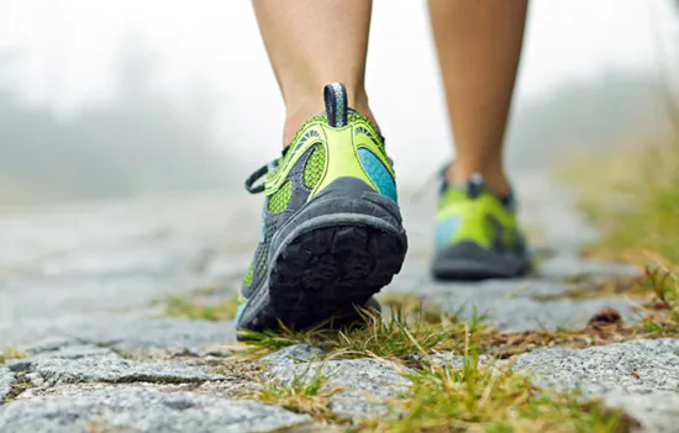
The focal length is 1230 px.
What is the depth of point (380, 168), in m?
0.91
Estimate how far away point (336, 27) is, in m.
0.95
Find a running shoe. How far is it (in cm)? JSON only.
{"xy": [322, 226], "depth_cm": 85.3}
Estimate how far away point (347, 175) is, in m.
0.89
